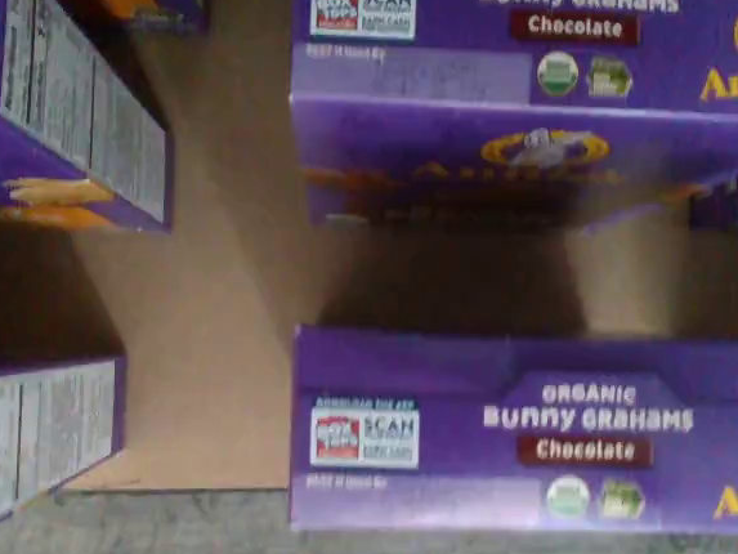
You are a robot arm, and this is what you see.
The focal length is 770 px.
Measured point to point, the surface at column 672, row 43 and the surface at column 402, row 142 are 0.072 metres apart.
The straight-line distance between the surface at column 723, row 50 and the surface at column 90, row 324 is 0.297 metres.
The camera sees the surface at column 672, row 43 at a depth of 0.189 metres.
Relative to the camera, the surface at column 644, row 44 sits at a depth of 0.188 metres.
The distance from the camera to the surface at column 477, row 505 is 0.178 metres.
